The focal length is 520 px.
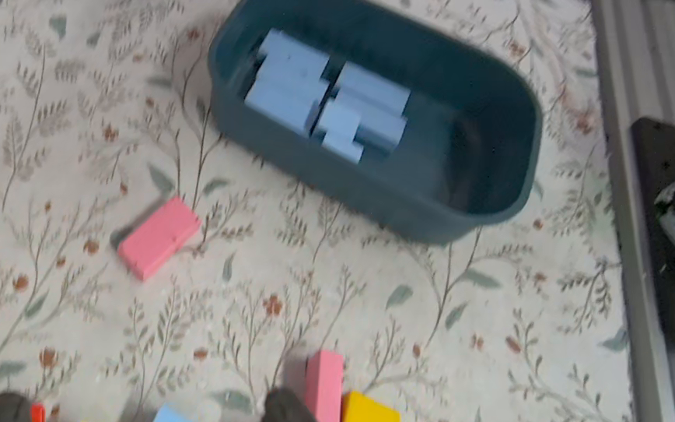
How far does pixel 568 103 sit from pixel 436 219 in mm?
252

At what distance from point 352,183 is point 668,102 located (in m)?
0.39

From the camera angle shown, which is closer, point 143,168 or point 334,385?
point 334,385

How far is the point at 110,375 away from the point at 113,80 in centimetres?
22.8

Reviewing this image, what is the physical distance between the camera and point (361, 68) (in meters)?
0.49

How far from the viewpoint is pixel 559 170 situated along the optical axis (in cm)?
54.6

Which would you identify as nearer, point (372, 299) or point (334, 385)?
point (334, 385)

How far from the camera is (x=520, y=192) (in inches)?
16.73

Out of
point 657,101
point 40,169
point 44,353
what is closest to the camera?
point 44,353

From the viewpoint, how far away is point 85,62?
0.41 m

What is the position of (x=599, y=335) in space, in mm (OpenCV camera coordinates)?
(175, 77, 483)

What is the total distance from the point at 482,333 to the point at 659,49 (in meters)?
0.41

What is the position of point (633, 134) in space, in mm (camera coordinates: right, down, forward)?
(257, -75, 598)

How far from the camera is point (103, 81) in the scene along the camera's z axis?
1.355 ft

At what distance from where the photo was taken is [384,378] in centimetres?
40.2

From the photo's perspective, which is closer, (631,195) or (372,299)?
(372,299)

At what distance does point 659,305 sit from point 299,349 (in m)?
0.29

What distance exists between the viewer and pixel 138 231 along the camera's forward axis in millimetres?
358

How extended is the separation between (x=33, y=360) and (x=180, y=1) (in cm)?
33.4

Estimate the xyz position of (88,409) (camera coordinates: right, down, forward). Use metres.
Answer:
(-0.153, 0.117, 0.315)

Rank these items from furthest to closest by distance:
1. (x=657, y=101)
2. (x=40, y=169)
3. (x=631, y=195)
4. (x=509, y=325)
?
(x=657, y=101), (x=631, y=195), (x=509, y=325), (x=40, y=169)

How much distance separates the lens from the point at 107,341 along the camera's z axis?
33.4 cm

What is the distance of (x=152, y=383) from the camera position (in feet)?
1.10
